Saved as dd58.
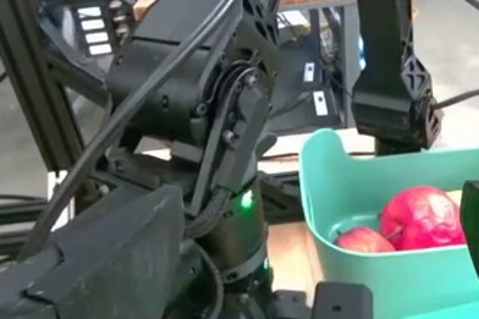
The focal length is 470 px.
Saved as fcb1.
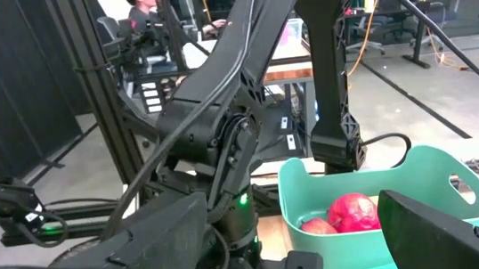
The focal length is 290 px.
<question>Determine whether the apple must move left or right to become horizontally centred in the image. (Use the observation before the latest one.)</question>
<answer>Left</answer>
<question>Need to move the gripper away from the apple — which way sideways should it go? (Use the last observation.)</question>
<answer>Left</answer>
